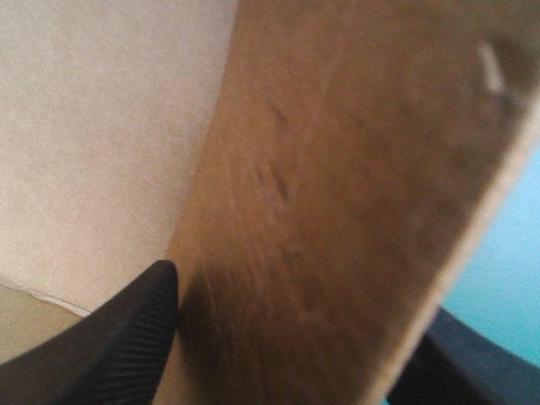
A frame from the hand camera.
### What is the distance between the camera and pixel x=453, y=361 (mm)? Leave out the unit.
75

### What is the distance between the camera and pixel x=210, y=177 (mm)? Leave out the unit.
144

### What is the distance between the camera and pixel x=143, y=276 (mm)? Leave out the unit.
106

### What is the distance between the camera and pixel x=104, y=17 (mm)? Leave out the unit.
152

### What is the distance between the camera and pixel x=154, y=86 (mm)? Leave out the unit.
158

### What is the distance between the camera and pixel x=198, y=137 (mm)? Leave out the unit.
163

